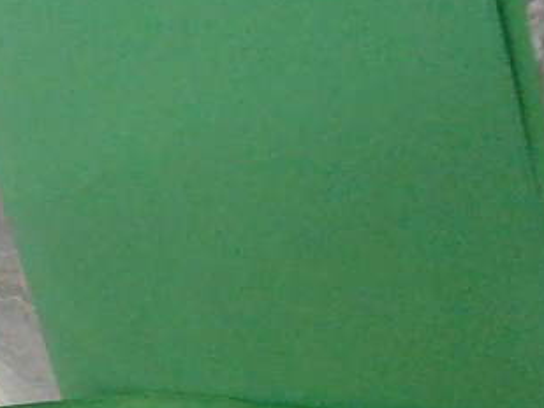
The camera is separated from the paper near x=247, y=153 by 0.081m.
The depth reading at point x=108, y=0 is 0.095m.
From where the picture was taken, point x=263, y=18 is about 0.075m away.
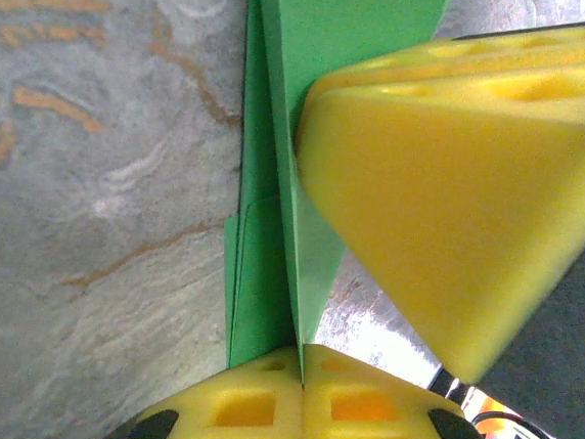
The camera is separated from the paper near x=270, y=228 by 0.072m.
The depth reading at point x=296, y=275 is 0.074m.
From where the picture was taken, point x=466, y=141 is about 0.042m away.
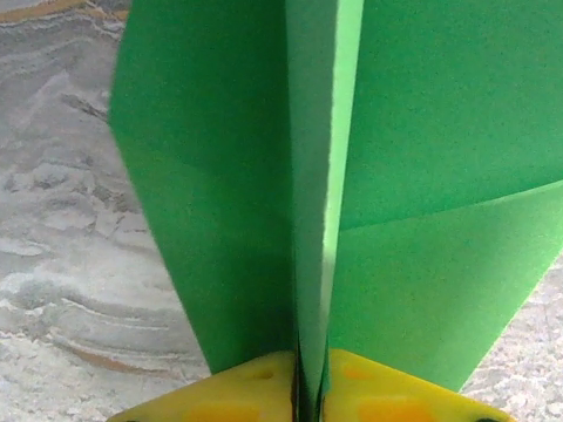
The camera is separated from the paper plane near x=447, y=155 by 0.074m.
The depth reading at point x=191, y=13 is 0.083m.
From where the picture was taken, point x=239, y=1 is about 0.081m away.
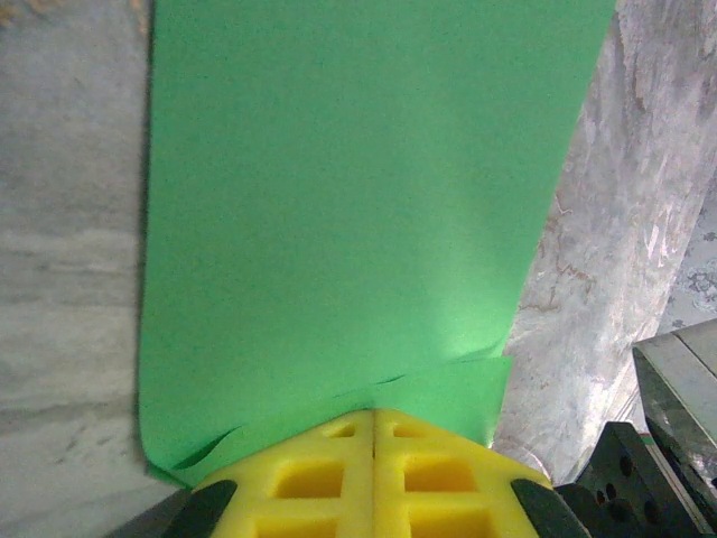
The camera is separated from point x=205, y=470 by 0.064m.
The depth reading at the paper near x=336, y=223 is 0.069m.
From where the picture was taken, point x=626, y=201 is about 0.208m away.
